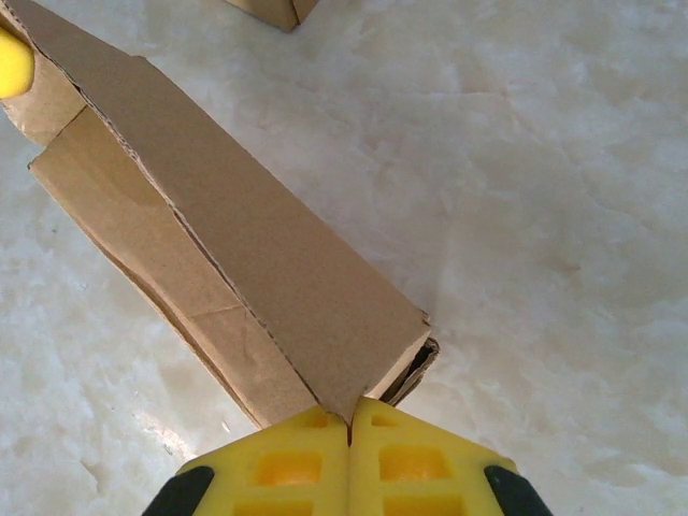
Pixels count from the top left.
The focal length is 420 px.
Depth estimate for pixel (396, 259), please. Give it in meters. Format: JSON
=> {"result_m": 0.278}
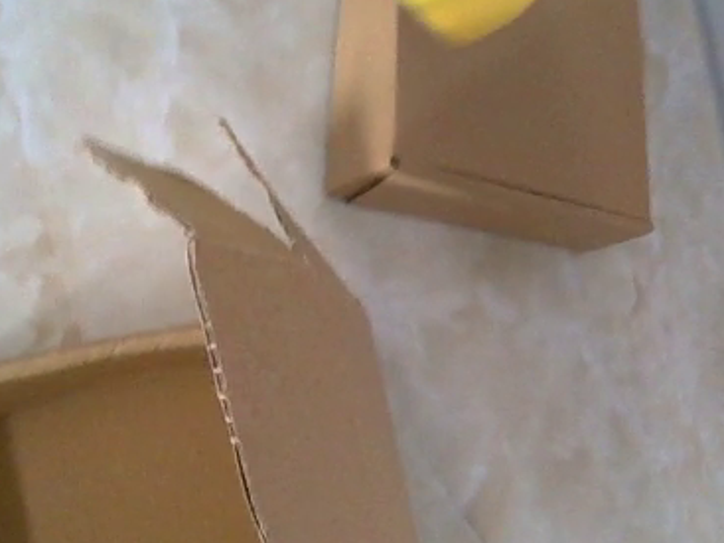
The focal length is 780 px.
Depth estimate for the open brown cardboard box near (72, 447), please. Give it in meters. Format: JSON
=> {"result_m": 0.290}
